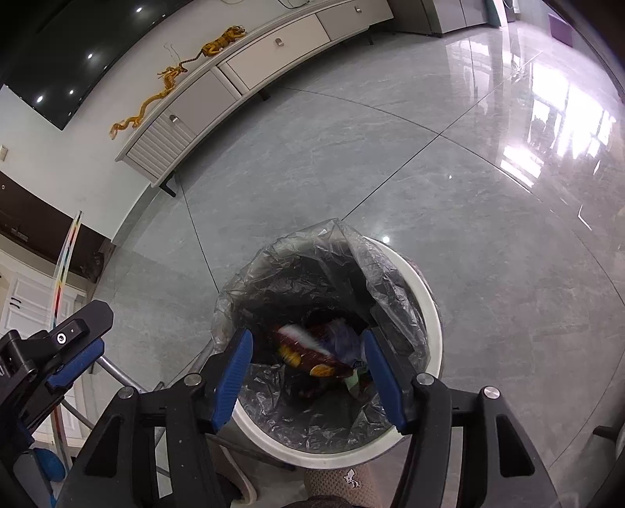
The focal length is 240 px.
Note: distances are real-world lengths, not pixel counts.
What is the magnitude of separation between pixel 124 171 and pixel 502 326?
1.785 meters

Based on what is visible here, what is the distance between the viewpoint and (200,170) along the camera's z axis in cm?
105.7

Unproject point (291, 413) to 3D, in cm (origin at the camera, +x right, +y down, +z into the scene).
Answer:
(-2.1, 16.5, 24.7)

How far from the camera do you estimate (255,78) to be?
34.79 inches

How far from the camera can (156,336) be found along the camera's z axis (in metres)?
0.775

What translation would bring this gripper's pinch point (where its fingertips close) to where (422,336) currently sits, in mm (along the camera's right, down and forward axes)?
(93, 16, 48)

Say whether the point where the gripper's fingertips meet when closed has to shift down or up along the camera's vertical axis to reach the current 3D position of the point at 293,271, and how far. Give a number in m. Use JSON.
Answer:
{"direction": "up", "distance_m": 0.037}

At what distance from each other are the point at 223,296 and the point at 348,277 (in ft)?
0.471

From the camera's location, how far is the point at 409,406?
0.219 feet

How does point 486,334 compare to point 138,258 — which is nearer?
point 486,334

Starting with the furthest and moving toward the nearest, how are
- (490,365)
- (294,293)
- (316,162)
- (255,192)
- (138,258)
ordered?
(138,258) → (255,192) → (316,162) → (490,365) → (294,293)

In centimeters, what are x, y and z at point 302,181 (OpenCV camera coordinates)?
(-2.1, -27.8, 69.7)

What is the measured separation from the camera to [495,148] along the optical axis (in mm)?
454

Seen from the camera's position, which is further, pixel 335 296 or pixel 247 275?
pixel 335 296

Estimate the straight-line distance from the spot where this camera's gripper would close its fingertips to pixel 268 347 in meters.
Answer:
0.196

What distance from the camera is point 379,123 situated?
65.6 cm

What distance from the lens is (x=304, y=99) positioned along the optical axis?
90.8cm

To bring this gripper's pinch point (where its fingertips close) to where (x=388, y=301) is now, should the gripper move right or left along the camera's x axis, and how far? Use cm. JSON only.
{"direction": "right", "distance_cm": 6.5}

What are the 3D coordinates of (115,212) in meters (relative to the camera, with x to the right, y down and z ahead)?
(-1.276, -0.396, 1.166)

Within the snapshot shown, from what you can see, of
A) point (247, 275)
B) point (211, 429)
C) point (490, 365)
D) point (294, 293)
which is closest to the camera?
point (211, 429)

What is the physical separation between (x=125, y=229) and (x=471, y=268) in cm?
183.8

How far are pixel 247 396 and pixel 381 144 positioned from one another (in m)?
0.706

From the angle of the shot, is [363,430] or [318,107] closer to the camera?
[363,430]

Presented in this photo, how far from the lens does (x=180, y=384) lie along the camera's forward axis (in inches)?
2.79

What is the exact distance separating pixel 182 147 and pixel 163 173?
0.164 metres

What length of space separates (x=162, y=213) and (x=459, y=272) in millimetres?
1332

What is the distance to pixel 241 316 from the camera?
0.268 m
